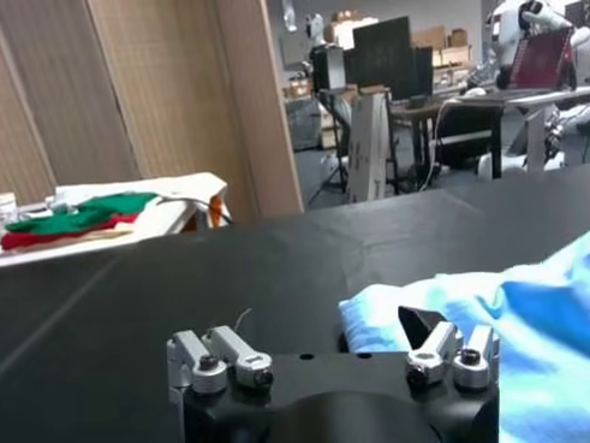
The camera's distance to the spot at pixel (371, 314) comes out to 0.28m.
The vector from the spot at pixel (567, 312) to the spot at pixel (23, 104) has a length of 2.15m.
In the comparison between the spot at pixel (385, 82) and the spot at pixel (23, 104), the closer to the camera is the spot at pixel (23, 104).
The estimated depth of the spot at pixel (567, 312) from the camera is 0.22m.
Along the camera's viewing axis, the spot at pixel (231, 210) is 1.99m out.
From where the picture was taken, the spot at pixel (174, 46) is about 1.65m away.
